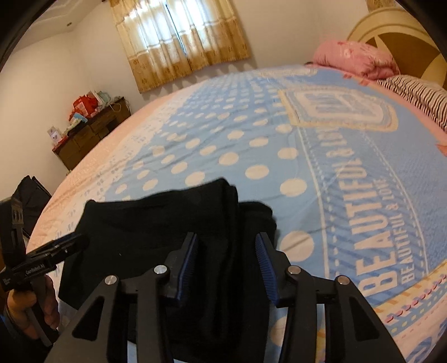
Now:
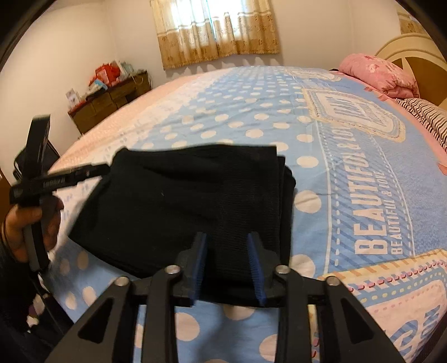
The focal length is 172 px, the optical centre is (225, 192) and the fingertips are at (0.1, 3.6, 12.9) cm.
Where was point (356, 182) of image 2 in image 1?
[355, 202]
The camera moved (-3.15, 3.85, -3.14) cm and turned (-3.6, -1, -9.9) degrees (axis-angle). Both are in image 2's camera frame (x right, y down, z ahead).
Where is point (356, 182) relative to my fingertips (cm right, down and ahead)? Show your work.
In image 1: (355, 202)
Lens distortion: too large to triangulate
Estimated depth ≈ 17.4 cm
Right of the camera ≈ 17.0 cm
Down from the camera ≈ -1.4 cm
Offset = (right, down, depth) - fingertips = (17.0, -1.4, 17.4) - (0.1, 3.6, 12.9) = (16.9, -5.0, 4.5) cm
If I closed now, would that point be between the fingertips? no
